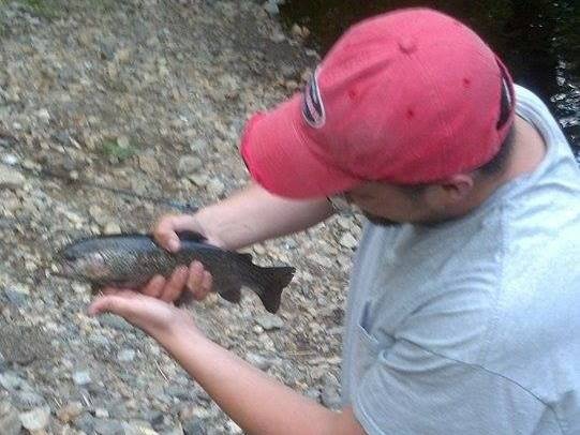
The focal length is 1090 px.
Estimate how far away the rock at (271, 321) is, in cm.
549.6
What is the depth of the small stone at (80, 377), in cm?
447.7
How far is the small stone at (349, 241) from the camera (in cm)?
652.0
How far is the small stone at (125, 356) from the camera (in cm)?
475.4
